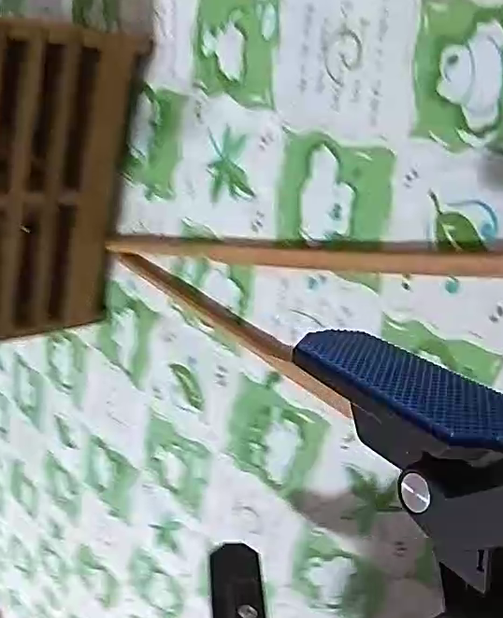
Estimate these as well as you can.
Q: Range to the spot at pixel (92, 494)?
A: approx. 32.4 cm
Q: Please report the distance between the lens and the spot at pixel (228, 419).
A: approx. 23.5 cm
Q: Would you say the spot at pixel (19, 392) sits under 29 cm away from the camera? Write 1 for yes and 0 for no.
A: 0
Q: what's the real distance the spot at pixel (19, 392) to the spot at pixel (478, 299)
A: approx. 30.9 cm
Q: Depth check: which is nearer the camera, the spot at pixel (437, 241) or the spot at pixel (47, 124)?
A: the spot at pixel (437, 241)
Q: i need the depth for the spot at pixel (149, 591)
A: approx. 30.4 cm
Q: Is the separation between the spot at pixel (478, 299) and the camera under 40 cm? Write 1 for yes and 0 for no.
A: 1
